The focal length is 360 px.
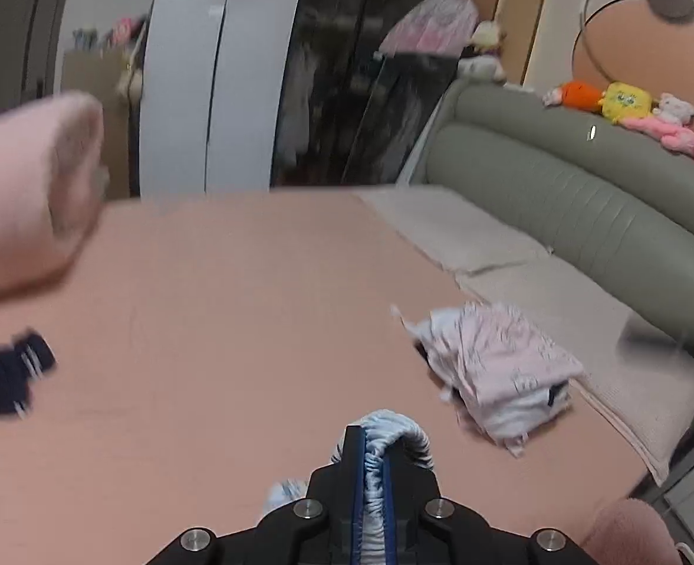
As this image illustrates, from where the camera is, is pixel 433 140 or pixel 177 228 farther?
pixel 433 140

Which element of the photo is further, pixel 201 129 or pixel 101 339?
pixel 201 129

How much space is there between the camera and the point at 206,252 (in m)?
0.889

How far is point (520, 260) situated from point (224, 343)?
910 mm

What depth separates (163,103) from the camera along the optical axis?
5.219 ft

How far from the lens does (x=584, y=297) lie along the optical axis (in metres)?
0.927

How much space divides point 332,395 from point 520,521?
0.356m

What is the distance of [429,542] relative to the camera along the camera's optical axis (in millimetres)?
66

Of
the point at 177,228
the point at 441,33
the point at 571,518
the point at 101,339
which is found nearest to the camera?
the point at 571,518

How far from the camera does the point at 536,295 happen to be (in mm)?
925

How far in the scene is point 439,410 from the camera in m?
0.567

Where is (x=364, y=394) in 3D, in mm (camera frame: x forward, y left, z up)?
(578, -27, -182)

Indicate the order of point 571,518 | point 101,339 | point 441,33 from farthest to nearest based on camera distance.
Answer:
point 441,33
point 101,339
point 571,518

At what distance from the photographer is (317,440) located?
48.8cm

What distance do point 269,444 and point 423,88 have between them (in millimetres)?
2371

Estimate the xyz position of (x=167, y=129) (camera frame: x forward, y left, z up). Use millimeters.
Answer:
(1675, 963, 846)

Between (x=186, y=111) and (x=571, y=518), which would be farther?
(x=186, y=111)

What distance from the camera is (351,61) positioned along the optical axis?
1.906 m

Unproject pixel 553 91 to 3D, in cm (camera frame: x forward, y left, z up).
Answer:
(107.5, -73.9, 74.7)

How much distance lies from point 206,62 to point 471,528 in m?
2.092

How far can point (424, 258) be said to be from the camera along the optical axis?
1.040 m

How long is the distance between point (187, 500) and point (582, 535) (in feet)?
1.865

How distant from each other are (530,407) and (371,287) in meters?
0.473
